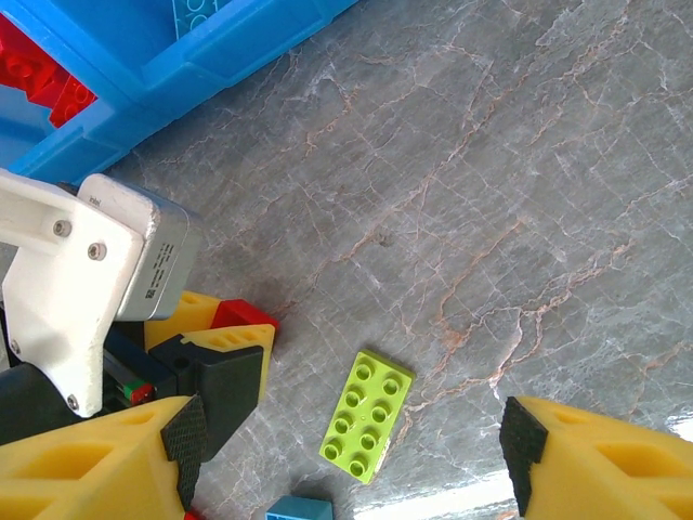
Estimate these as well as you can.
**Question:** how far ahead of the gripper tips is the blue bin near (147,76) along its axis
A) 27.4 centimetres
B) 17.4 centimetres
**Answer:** B)

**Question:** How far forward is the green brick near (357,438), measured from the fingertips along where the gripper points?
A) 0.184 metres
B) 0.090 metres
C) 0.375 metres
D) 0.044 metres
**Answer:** B)

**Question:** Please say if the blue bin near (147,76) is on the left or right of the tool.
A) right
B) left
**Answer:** B)

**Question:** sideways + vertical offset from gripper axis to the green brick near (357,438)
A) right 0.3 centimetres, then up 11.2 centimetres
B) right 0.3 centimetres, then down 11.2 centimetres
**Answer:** B)

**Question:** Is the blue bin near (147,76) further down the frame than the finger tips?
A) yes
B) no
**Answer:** B)

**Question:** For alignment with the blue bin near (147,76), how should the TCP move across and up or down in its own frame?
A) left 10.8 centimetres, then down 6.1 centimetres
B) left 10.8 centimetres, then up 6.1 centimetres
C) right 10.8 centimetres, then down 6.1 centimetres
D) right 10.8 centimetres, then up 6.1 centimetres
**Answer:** B)

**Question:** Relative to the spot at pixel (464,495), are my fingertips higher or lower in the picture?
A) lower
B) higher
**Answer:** B)

